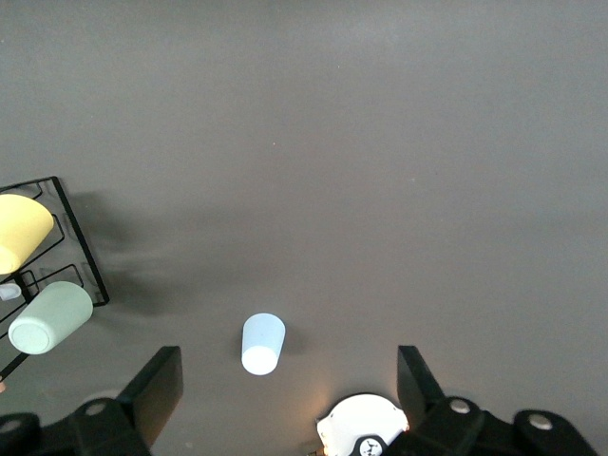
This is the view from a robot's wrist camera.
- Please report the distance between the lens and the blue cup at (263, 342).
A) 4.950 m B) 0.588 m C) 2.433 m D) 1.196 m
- B
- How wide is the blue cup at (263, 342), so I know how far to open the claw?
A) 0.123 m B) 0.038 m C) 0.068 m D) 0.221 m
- C
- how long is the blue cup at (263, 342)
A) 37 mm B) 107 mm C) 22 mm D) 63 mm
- B
